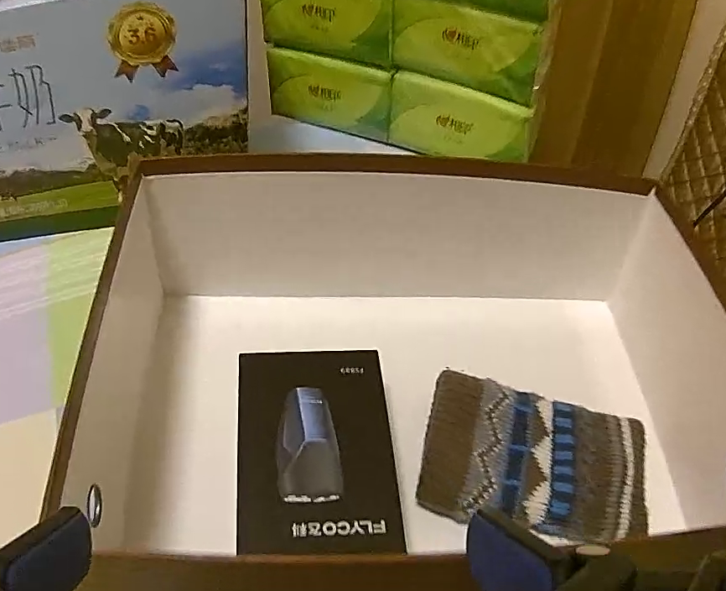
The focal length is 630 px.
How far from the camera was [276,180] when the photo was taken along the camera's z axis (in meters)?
0.371

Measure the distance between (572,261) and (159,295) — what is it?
0.292 meters

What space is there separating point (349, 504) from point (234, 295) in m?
0.197

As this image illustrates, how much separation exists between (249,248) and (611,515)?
0.277m

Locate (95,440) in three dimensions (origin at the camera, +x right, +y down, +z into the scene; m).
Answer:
(-0.118, 0.063, 0.253)

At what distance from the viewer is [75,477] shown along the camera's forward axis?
22.0 centimetres

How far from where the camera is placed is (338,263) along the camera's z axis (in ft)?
1.380

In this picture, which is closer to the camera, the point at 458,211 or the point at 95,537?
the point at 95,537

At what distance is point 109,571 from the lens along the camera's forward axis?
189mm

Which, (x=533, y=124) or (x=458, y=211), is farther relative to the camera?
(x=533, y=124)

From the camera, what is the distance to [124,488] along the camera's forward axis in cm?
30.2

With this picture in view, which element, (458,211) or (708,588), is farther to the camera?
(458,211)

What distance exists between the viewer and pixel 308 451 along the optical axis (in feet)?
0.989

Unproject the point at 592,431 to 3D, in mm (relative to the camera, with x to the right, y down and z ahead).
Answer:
(140, 78, 354)

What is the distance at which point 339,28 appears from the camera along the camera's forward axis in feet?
1.750

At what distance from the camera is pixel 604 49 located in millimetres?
750

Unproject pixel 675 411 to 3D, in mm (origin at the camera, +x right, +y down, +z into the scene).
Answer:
(206, 69, 368)

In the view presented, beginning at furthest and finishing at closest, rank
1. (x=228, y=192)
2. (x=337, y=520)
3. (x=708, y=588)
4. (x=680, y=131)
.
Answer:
(x=680, y=131) → (x=228, y=192) → (x=337, y=520) → (x=708, y=588)

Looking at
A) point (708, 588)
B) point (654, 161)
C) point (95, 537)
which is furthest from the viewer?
point (654, 161)

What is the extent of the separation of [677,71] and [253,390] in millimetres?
862

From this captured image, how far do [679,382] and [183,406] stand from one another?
1.038 feet

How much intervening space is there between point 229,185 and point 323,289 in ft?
0.346

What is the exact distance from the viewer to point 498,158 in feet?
1.825
